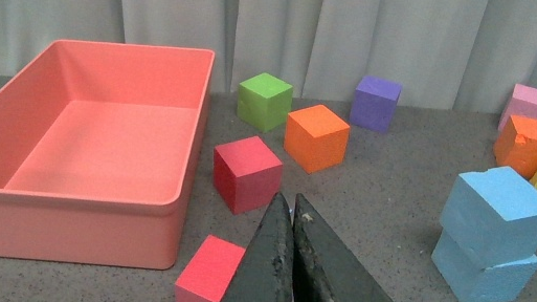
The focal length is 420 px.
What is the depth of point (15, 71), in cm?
74.0
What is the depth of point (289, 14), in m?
0.659
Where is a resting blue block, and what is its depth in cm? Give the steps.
Pixel: (497, 217)
Opposite edges: (454, 183), (534, 251)
Span in pixels = √((534 − 454)² + (251 − 183)²) = 105 px
Actual span ≈ 8.9 cm
Depth = focal length × actual span / span in pixels = 420 × 8.9 / 105 = 35.6 cm
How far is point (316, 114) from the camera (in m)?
0.563
